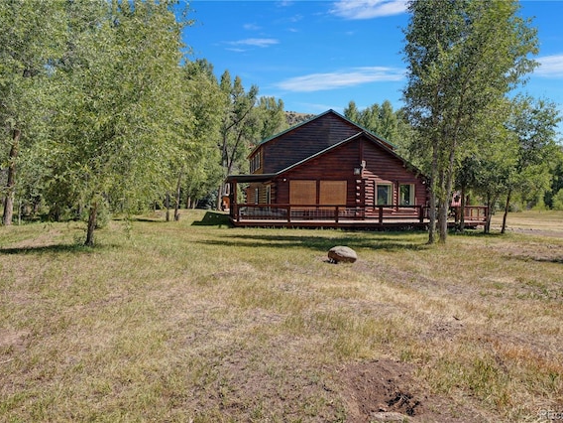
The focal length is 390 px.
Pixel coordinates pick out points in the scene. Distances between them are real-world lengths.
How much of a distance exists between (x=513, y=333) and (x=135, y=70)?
1222 centimetres

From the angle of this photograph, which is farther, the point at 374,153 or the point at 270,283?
the point at 374,153

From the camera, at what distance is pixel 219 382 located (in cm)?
456

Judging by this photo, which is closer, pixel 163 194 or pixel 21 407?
pixel 21 407

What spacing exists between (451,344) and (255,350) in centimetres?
292

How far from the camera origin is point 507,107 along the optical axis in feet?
56.7

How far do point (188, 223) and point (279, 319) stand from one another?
22.6 meters

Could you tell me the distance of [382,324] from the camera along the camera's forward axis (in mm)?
6604

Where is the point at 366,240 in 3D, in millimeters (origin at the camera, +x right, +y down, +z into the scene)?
(4294, 1483, 19853)

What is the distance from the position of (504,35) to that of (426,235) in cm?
1123

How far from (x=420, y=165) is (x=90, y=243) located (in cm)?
1854

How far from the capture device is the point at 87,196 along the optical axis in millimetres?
12297

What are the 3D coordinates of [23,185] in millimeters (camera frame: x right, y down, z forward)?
(-11586, -1177, 17790)

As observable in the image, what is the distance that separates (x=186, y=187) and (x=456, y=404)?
156 feet

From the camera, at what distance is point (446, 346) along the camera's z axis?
5.72 m

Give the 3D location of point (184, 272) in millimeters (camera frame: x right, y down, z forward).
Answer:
(-2557, 1615, 10440)

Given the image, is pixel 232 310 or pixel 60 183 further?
pixel 60 183

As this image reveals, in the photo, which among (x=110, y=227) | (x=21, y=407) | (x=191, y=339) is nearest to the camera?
(x=21, y=407)

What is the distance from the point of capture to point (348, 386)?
14.8ft

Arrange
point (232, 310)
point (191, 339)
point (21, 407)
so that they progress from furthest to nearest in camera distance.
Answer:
point (232, 310) → point (191, 339) → point (21, 407)

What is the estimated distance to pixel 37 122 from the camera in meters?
19.2

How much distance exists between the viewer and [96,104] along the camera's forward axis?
1183 centimetres

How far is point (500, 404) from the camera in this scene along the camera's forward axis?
4.15 meters
